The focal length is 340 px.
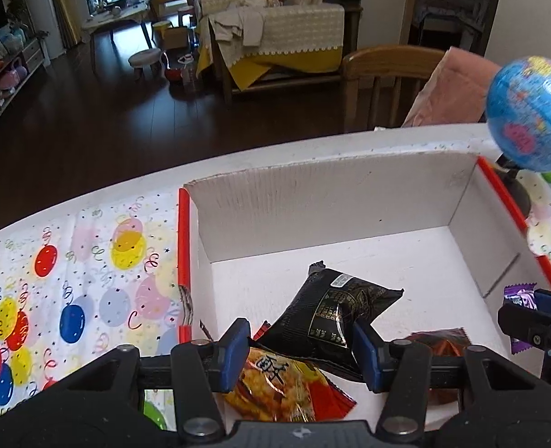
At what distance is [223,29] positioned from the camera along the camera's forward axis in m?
1.480

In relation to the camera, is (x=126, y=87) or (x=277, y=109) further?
(x=126, y=87)

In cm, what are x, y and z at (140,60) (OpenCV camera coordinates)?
(-105.1, -126.1, 226.2)

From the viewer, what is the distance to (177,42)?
2.473 meters

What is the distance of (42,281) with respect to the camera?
1.089 feet

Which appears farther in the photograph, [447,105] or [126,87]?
[126,87]

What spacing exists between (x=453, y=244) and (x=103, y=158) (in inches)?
73.42

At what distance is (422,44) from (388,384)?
3.442m

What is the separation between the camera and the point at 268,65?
1.750 metres

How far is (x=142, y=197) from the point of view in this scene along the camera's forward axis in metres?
0.409

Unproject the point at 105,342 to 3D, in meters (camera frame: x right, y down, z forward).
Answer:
(-0.167, 0.111, 0.285)

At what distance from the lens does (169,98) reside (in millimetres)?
2097

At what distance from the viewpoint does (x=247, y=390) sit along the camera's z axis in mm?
193

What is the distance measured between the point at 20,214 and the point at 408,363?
201.1cm

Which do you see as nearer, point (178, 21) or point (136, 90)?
point (136, 90)

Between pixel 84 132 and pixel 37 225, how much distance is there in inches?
75.05

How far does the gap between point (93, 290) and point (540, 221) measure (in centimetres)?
55.5

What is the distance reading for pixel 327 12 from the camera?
4.929 ft

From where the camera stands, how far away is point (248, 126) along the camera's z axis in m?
1.796

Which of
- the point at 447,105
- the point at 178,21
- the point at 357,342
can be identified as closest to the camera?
the point at 357,342

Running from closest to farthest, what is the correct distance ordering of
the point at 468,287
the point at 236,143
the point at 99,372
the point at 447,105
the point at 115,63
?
the point at 99,372 < the point at 468,287 < the point at 447,105 < the point at 236,143 < the point at 115,63

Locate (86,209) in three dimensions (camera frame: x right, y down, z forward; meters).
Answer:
(-0.253, -0.022, 0.402)

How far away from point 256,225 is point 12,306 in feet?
1.040
